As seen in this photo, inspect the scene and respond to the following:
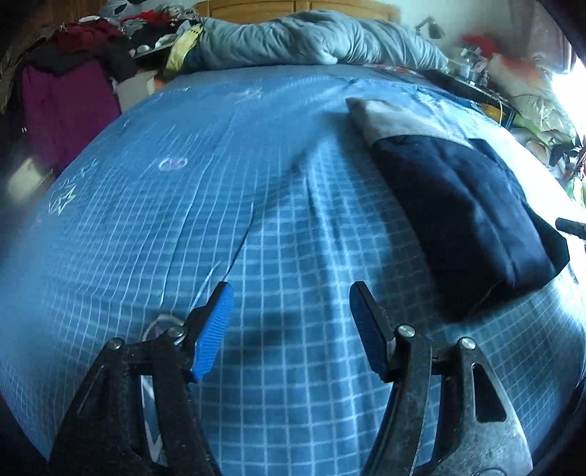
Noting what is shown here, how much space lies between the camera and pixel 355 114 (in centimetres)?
33.2

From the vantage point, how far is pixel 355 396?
0.123 meters

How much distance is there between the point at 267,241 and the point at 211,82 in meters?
0.771

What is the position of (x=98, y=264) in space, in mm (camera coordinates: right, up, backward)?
(-210, -27, -181)

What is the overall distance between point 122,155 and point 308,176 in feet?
1.176

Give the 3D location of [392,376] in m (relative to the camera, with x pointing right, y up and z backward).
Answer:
(0.035, -0.047, -0.062)

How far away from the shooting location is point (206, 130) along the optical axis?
0.349 metres

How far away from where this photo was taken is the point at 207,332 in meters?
0.079

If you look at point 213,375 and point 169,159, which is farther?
point 169,159

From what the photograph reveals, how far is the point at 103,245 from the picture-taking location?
0.196 m

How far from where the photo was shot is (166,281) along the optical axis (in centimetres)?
17.4

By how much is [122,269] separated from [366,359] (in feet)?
0.751

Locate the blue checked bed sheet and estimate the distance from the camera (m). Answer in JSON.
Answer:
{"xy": [220, 220], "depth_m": 0.216}

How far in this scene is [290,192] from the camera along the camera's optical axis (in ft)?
0.788

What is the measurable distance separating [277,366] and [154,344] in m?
0.097

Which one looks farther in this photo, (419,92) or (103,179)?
(419,92)

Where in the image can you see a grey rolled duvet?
(311, 40)

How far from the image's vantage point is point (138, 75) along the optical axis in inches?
27.34

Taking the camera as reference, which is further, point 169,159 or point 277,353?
point 169,159
